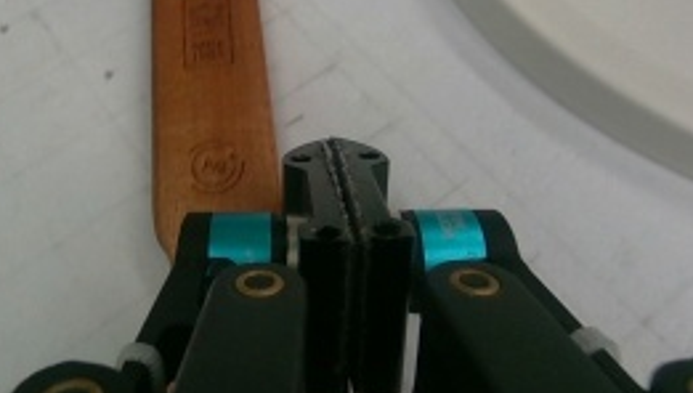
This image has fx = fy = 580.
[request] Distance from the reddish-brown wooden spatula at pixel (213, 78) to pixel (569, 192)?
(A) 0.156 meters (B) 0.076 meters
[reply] (B)
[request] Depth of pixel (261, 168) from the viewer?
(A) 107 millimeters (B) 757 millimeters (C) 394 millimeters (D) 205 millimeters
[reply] (A)
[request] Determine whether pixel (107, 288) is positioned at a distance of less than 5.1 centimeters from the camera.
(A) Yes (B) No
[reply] (B)
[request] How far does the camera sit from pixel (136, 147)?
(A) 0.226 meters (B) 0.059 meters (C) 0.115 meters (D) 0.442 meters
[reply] (C)
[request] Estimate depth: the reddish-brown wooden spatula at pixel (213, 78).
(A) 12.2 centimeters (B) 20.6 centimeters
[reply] (A)
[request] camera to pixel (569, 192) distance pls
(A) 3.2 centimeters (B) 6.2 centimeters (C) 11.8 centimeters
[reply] (C)
